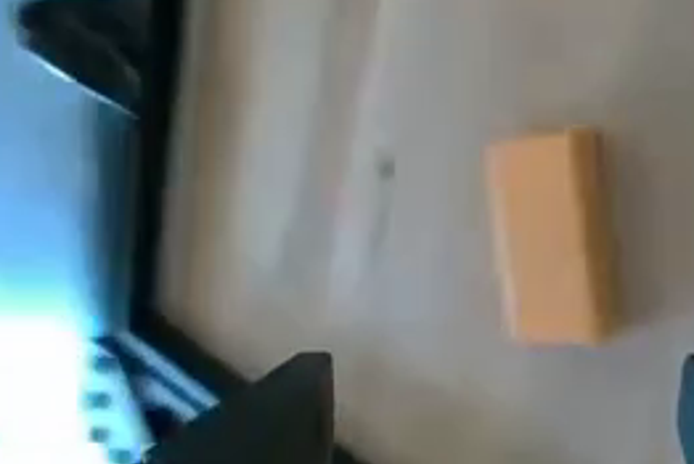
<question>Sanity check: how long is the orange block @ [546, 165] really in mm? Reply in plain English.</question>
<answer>Measured end to end, the orange block @ [546, 165] is approximately 60 millimeters.</answer>
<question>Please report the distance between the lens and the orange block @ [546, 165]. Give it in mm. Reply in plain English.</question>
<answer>In camera coordinates, the orange block @ [546, 165] has a depth of 241 millimeters.</answer>
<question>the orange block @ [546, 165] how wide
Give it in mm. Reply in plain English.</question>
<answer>The true width of the orange block @ [546, 165] is 33 millimeters.</answer>
